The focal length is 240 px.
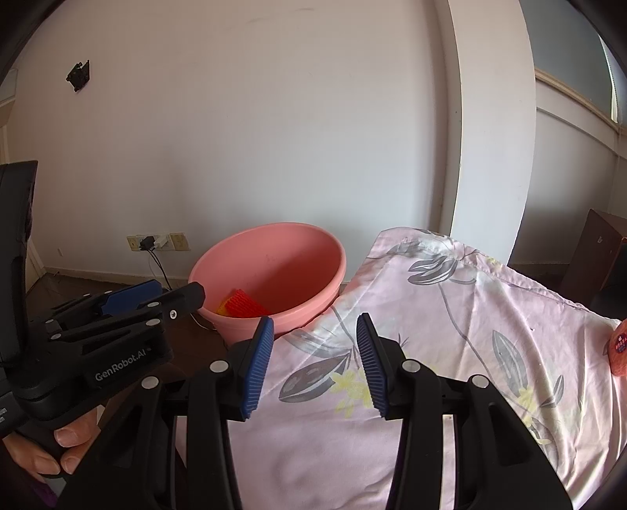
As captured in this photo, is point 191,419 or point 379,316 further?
point 379,316

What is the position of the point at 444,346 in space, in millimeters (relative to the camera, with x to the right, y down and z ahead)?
(143, 97, 224)

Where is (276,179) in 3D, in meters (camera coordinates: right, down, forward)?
(-0.125, -0.255, 0.753)

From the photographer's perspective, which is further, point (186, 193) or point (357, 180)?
point (186, 193)

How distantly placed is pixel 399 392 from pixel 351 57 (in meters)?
0.748

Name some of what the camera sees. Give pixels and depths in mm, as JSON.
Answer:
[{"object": "floral cloth", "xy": [450, 333], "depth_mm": 236}]

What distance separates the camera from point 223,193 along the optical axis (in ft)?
2.635

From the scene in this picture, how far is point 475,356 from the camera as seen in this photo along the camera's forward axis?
8.03 inches

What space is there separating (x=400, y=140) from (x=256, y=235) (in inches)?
20.27

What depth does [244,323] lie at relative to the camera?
9.37 inches

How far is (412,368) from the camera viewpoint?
73 millimetres

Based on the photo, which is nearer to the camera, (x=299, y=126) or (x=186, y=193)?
(x=299, y=126)

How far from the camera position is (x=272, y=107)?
2.020 ft

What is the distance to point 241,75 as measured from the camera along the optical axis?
55.5 cm

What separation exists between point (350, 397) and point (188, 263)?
3.409ft

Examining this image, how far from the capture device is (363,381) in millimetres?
207

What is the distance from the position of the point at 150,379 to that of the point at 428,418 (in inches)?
3.55

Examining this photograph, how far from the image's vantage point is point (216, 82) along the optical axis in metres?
0.570
